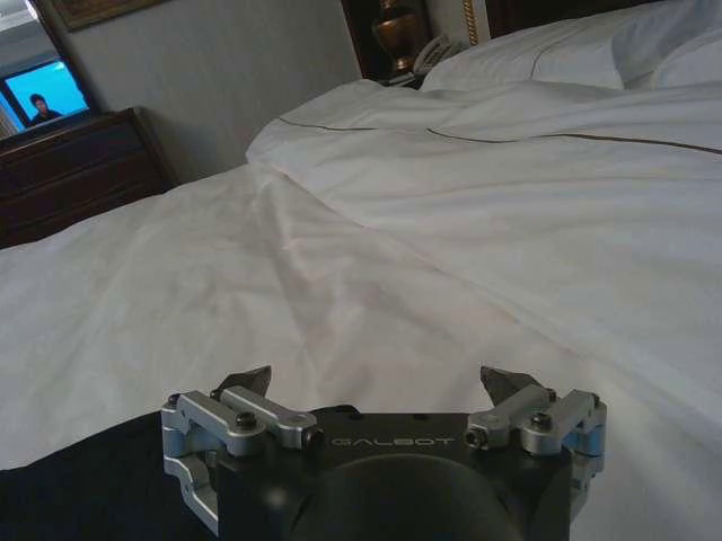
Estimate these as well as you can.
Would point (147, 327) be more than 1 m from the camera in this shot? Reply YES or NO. NO
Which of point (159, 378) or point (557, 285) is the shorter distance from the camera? point (557, 285)
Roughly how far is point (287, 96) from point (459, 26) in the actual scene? 1.59 m
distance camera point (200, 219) 0.87 m
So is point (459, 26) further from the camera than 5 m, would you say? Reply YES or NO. NO
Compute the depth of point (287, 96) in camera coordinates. 3.22 m
